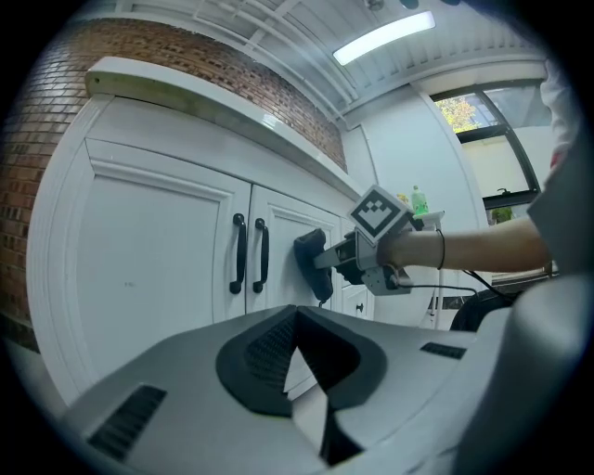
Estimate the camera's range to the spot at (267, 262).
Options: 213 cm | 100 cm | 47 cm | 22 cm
22 cm
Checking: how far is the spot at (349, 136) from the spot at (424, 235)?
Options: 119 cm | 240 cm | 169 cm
240 cm
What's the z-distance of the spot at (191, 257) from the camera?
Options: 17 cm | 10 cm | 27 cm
17 cm
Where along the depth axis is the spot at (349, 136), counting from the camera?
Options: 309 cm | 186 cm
186 cm
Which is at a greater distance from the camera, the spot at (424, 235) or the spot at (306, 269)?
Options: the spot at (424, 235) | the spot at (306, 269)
the spot at (306, 269)
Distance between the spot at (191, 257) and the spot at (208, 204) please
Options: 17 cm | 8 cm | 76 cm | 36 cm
8 cm
